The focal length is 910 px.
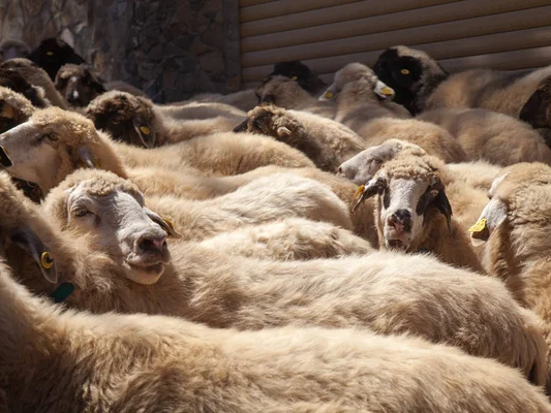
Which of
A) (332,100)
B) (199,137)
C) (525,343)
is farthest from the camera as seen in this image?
(332,100)

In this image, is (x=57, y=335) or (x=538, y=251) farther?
(x=538, y=251)

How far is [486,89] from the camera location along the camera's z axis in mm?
9916

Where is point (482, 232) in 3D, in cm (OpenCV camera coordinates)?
(118, 15, 520)

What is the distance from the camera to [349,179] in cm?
670

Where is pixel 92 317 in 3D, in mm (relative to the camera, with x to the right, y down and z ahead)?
(-601, 365, 2986)

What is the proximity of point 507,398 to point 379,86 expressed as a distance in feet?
24.7

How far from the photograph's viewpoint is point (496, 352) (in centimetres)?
394

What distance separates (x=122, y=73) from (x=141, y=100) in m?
7.00

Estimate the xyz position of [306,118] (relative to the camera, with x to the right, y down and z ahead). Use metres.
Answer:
(0.28, -0.79, 8.17)

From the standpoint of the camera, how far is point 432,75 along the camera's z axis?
35.4 ft

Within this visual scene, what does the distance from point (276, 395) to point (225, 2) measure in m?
11.6

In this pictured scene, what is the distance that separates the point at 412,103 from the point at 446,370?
8.65 m

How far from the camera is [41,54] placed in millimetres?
12271

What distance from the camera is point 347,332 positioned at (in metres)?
2.99

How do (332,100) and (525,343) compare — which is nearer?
(525,343)

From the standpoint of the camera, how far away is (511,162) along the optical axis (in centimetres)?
776

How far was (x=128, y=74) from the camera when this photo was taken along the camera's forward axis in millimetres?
14546

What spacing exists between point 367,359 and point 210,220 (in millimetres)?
2665

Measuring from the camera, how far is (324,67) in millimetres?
12570

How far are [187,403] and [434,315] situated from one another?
1558mm

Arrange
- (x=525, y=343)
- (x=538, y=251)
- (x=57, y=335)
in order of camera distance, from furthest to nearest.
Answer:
(x=538, y=251)
(x=525, y=343)
(x=57, y=335)
